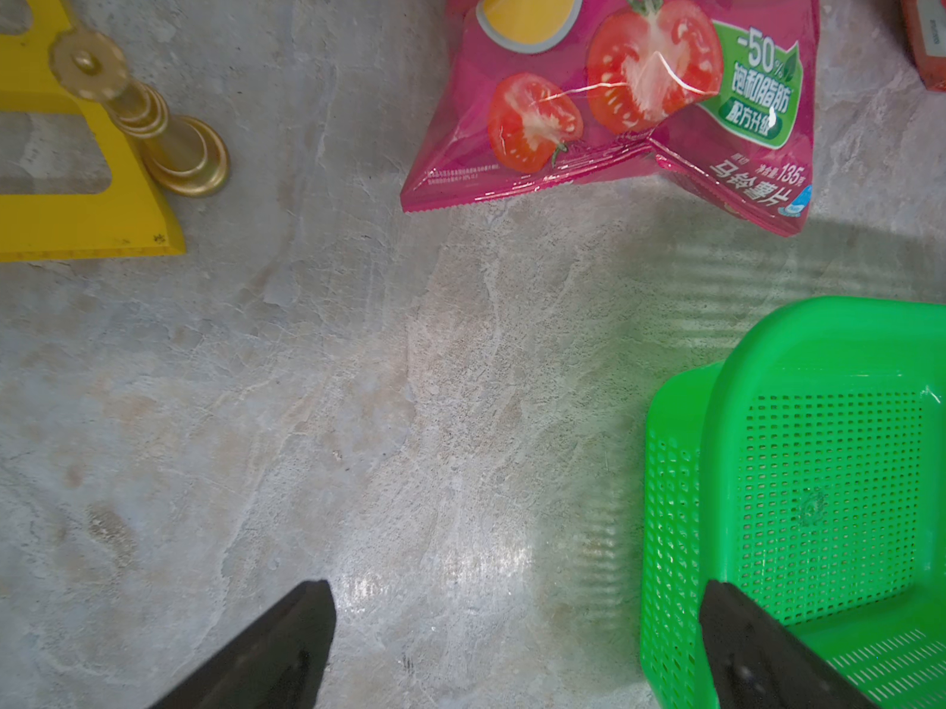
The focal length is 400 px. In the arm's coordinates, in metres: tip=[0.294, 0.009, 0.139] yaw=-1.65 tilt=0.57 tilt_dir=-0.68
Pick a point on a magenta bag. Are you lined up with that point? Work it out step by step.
Magenta bag: pixel (595, 88)
Where the gripper would land: (441, 464)
Gap right in the image ≈ 0.046 m
Gap up in the image ≈ 0.146 m
Image right, in the arm's axes = (cos(yaw), sin(yaw)) = (cos(-1.65), sin(-1.65)) = (-0.079, -0.997)
Image up, in the arm's axes = (-sin(yaw), cos(yaw)) = (0.997, -0.079)
Move = gap right × image right + gap up × image up = 0.046 × (-0.079, -0.997) + 0.146 × (0.997, -0.079) = (0.142, -0.057) m
Goal = tip + move = (0.294, 0.009) + (0.142, -0.057) = (0.436, -0.048) m
Length of the move = √(0.142² + (-0.057)²) = 0.153 m
Lined up (within 0.02 m)? 0.153 ≥ 0.02, so no
